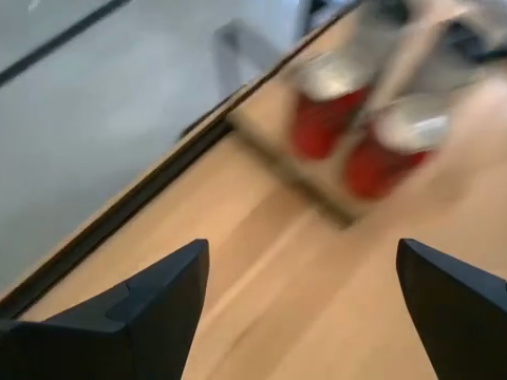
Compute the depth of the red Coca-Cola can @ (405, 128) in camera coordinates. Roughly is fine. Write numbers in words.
Two hundred eighty-two millimetres.

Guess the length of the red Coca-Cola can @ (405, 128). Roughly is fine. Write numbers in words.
One hundred twenty-six millimetres.

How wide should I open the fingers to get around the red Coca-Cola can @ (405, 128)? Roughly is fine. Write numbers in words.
Sixty-four millimetres.

